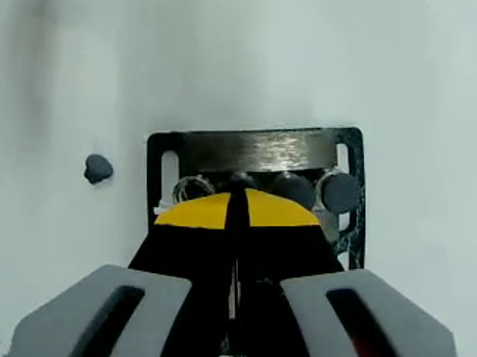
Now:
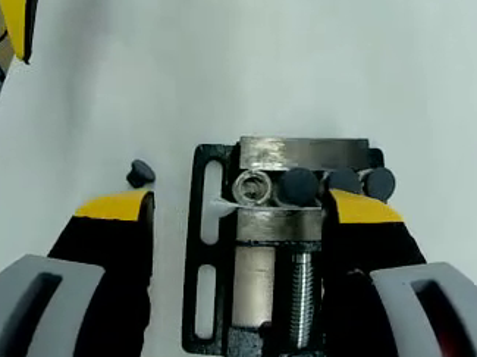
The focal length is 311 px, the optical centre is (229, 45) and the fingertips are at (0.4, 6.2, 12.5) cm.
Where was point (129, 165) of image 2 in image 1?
[84, 162]
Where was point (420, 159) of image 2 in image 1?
[414, 141]
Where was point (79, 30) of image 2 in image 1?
[33, 25]
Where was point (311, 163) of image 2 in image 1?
[268, 163]
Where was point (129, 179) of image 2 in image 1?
[87, 177]
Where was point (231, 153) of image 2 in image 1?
[181, 148]
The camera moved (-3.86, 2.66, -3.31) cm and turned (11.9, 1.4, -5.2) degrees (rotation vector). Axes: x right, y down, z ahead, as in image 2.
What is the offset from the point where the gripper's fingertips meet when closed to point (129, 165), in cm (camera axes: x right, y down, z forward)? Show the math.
Match in image 1: (84, 162)
Lens distortion: too large to triangulate
Estimated depth ≈ 20.0 cm
Right of the camera ≈ -7.0 cm
Down from the camera ≈ 8.4 cm
Offset = (right, down, depth) − fingertips = (-7.0, 8.4, 20.0) − (0.4, 6.2, 12.5) = (-7.4, 2.2, 7.5) cm
If I closed now, would that point be between the fingertips? no
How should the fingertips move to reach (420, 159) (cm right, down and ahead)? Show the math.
Match in image 1: (414, 141)
Lens distortion: noticeable, but triangulation still works here
Without the rotation = (414, 141) rotated by (-11.9, -1.4, 5.2) degrees = (408, 234)
Disparity in y = 234 − 159 = 75 px
Pixels from centre = 234 − 45 = 189 px
Depth = (focal length × move down − pixels from centre × move ahead) ÷ disparity = (311 × 2.66 − 189 × (-3.31)) ÷ 75 = (827.26 − (-625.59)) ÷ 75 = 1452.85 ÷ 75 = 19.4 cm
Right of the camera ≈ 14.7 cm
Down from the camera ≈ 8.7 cm
Offset = (right, down, depth) − fingertips = (14.7, 8.7, 19.4) − (0.4, 6.2, 12.5) = (14.3, 2.5, 6.9) cm
If I closed now, would that point be between the fingertips? no
